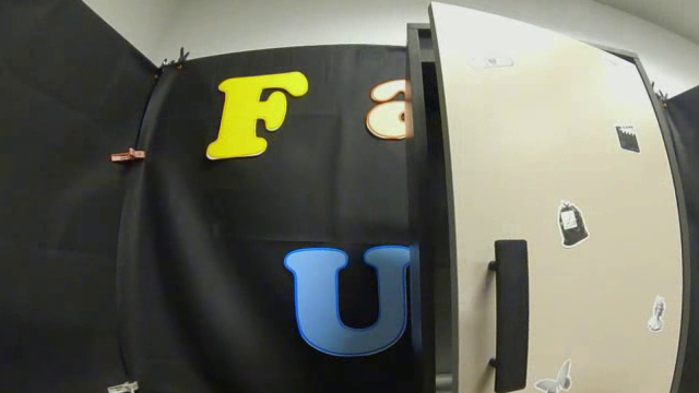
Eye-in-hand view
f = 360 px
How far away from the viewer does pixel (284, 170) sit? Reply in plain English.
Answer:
The camera is 86.0 centimeters from pixel (284, 170).
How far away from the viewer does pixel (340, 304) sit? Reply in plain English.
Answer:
The camera is 75.2 centimeters from pixel (340, 304).
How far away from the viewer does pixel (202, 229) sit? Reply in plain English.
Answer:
The camera is 83.1 centimeters from pixel (202, 229).
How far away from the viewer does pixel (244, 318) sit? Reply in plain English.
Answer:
The camera is 76.4 centimeters from pixel (244, 318).
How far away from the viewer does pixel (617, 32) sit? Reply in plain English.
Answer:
The camera is 95.8 centimeters from pixel (617, 32).
